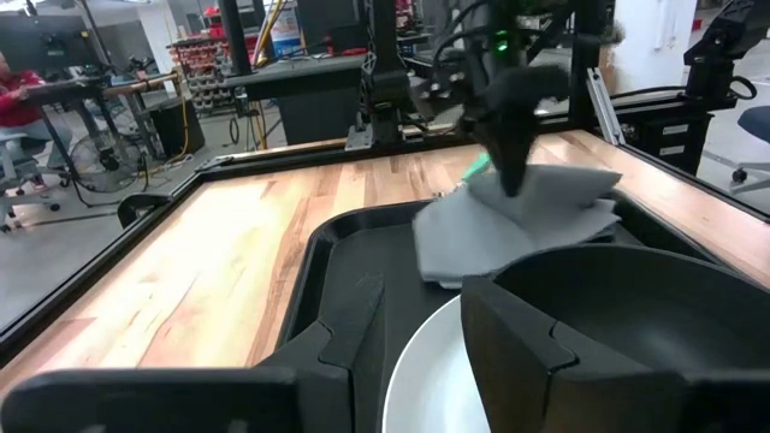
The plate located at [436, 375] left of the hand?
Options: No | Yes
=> No
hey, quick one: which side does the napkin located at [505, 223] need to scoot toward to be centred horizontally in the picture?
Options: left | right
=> left
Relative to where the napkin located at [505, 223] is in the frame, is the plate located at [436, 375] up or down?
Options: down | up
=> down
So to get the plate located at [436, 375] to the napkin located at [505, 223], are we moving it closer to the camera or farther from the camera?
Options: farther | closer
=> farther
